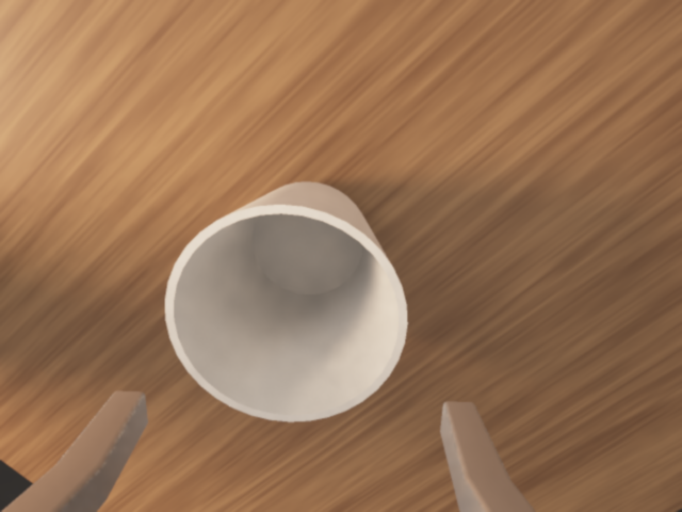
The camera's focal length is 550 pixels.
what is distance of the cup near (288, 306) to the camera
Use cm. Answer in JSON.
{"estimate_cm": 26.7}
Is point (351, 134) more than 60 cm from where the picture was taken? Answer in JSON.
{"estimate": false}
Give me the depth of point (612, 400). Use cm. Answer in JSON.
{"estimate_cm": 29.8}
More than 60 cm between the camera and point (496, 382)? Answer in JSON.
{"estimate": false}
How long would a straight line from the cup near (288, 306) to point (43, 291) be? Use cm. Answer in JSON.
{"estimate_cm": 13.1}
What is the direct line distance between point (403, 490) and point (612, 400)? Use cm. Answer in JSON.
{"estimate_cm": 12.8}
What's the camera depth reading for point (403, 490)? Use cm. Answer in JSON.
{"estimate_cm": 32.7}
